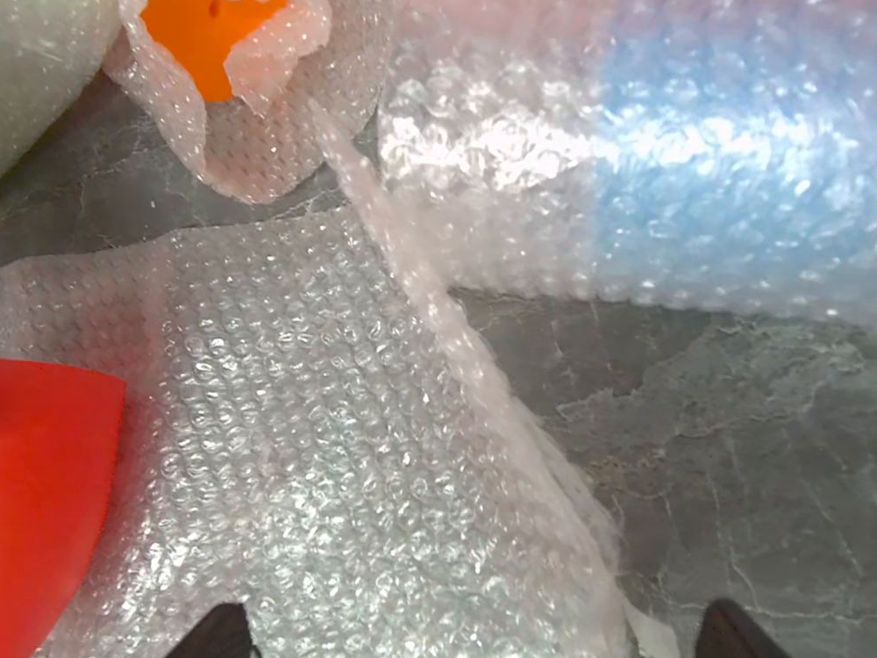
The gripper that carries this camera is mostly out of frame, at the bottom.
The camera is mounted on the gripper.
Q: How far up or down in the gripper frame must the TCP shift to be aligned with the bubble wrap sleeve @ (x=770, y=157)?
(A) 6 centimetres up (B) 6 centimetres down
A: A
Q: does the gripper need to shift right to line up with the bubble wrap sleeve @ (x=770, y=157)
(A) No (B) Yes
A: B
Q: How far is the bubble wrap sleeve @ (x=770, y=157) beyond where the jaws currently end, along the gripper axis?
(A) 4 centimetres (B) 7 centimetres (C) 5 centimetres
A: B
